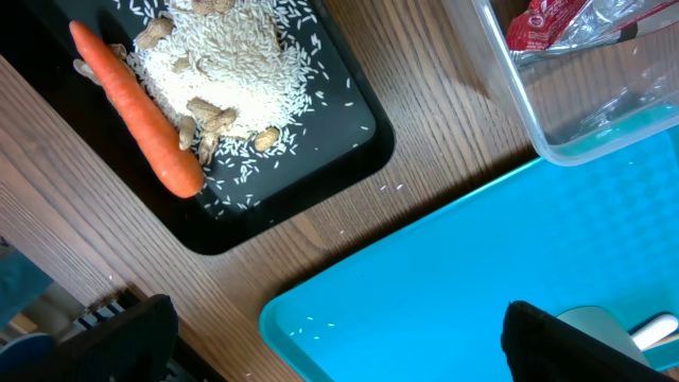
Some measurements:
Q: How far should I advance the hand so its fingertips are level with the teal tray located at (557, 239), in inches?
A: 7.5
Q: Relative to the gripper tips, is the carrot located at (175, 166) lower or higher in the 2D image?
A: higher
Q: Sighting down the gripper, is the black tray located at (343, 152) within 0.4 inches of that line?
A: no
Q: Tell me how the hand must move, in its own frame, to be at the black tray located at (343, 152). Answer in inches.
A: 0.1 right / 0.9 down / 7.6 forward
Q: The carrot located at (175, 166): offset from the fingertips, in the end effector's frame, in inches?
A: 4.8 left / 0.9 down / 6.6 forward
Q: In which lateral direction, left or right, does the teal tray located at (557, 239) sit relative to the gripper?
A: right
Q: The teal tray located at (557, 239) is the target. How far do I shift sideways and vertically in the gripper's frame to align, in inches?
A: 7.8 right / 4.1 down
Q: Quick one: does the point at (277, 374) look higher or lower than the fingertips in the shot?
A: lower
